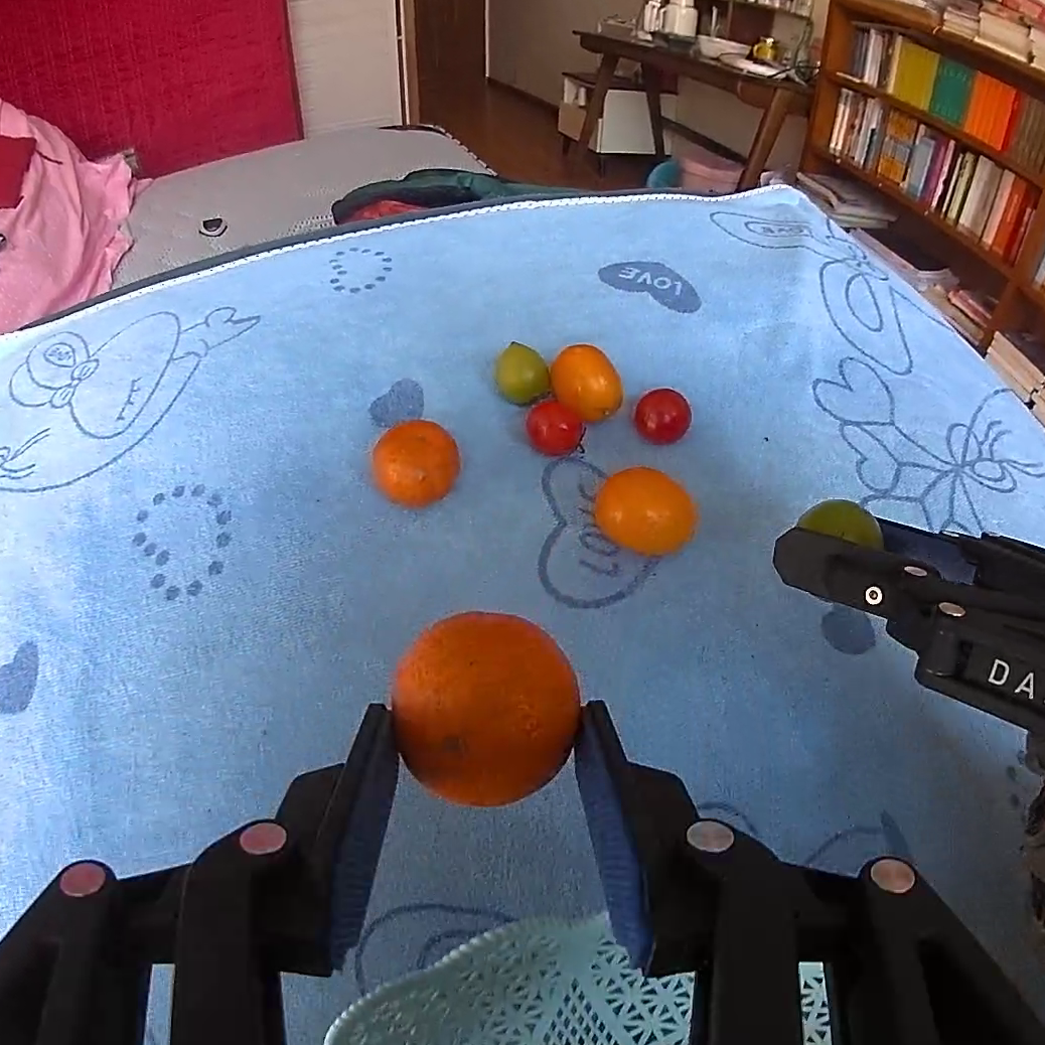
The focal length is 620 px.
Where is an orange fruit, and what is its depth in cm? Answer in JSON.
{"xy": [483, 690], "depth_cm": 11.0}
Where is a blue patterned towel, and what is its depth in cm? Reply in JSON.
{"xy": [159, 585], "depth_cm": 25.0}
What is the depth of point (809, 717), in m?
0.226
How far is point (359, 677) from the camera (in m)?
0.232
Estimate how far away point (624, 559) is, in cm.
26.9
